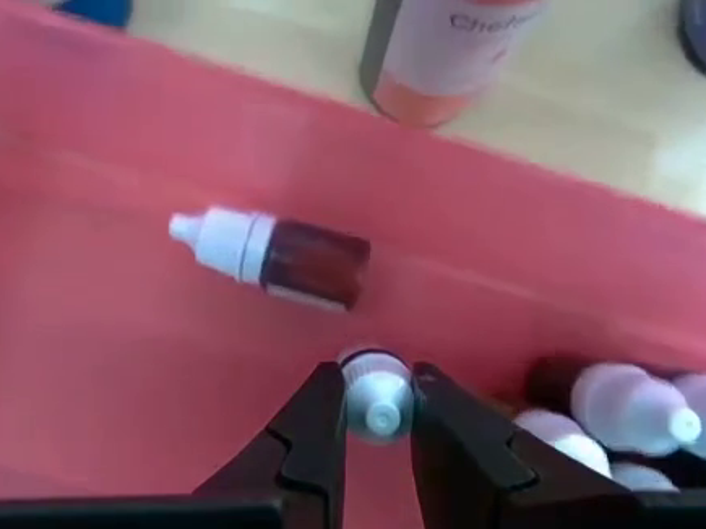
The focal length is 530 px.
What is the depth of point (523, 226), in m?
0.110
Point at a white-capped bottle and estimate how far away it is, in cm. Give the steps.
Location: (630, 406)
Endpoints: (575, 381), (690, 442)
Apparent span = sqrt((690 - 575)**2 + (442 - 381)**2) = 130 px
Real span ~ 2.6 cm
Distance from the camera = focal length * real span / apparent span = 530 * 2.6 / 130 = 10.6 cm
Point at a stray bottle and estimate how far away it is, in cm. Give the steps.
Location: (283, 253)
Endpoints: (169, 230), (362, 276)
Apparent span = sqrt((362 - 169)**2 + (276 - 230)**2) = 198 px
Real span ~ 4.8 cm
Distance from the camera = focal length * real span / apparent span = 530 * 4.8 / 198 = 12.8 cm
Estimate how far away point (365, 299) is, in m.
0.142
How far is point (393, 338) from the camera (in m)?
0.143
